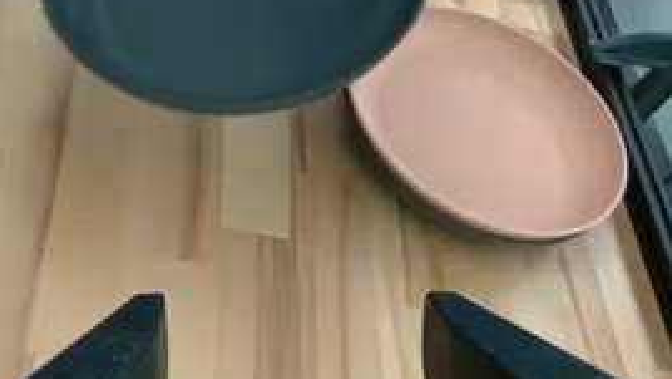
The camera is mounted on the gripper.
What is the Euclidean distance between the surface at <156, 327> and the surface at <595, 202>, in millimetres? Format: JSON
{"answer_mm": 491}
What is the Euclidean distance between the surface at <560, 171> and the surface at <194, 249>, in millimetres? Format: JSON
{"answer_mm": 276}
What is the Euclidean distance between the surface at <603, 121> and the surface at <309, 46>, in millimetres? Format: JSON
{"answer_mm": 265}
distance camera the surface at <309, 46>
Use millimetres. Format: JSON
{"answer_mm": 407}
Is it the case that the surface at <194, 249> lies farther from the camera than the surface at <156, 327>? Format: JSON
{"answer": true}
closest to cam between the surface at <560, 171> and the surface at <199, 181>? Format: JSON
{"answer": "surface at <199, 181>"}
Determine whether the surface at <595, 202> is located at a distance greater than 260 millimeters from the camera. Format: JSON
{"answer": true}
